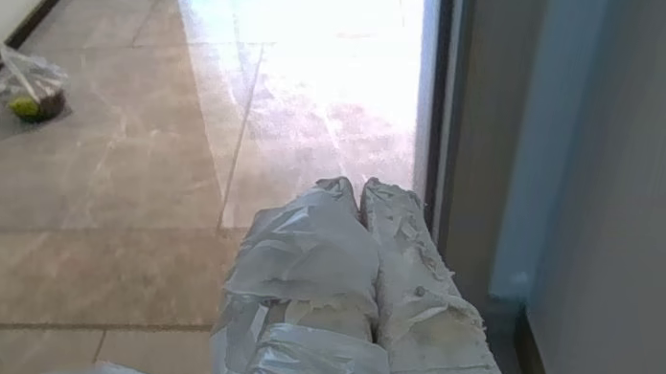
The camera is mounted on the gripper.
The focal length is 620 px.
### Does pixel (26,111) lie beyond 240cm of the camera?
no

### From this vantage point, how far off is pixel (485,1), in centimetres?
65.1cm

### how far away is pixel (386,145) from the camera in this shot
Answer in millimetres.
1392mm

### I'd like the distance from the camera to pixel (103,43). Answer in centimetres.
185.7cm

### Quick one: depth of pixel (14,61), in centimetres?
149.2cm

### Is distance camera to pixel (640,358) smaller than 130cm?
yes

